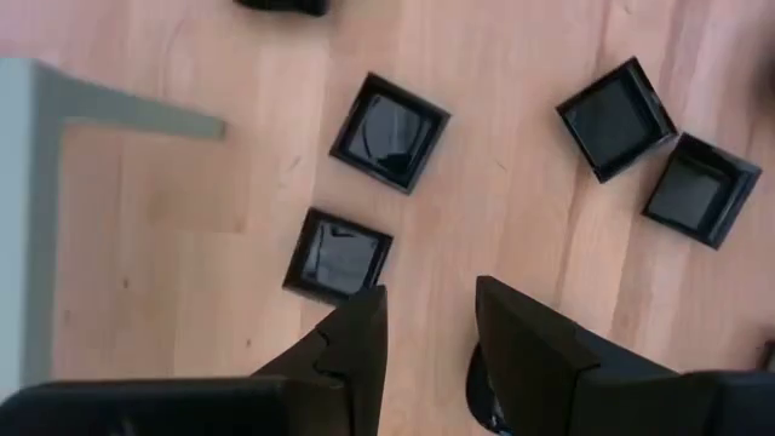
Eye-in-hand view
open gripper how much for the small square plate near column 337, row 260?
around 6.1 cm

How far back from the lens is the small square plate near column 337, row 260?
around 27.6 cm

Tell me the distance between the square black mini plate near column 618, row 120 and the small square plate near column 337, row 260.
around 21.4 cm

